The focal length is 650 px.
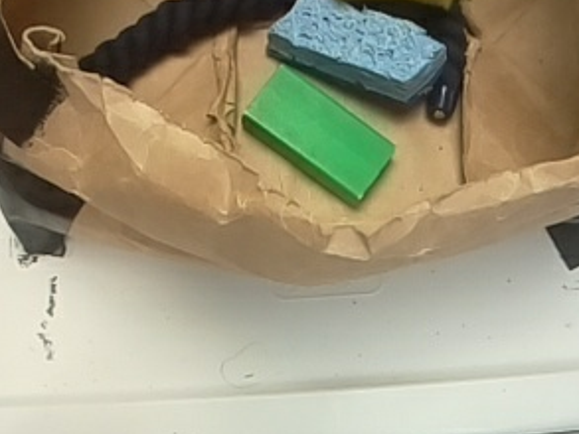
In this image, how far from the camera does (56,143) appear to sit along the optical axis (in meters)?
0.177

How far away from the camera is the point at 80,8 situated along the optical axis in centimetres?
29.8

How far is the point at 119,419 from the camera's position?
0.878ft

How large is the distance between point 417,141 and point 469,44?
48 mm

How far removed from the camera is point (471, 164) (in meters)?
0.284

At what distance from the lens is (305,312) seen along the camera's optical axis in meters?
0.277

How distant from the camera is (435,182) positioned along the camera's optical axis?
29.1cm

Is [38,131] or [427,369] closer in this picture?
[38,131]

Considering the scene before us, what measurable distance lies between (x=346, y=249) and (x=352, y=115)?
0.436ft

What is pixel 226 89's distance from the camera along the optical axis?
284 millimetres

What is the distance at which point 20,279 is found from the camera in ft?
0.911

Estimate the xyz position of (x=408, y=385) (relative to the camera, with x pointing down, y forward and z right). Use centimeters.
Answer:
(7.1, 27.2, 5.1)

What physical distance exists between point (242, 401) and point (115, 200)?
0.411ft

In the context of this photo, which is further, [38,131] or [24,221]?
[24,221]

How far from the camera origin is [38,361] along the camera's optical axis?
0.271 metres

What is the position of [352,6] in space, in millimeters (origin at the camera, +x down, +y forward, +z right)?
(-87, 281, 26)

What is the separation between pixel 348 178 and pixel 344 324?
0.202 feet

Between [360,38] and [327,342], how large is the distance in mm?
127

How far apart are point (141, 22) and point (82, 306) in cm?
12.4

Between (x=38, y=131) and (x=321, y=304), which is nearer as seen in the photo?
(x=38, y=131)

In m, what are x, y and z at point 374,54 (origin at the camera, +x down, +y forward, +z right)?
(-0.066, 0.273, 0.034)
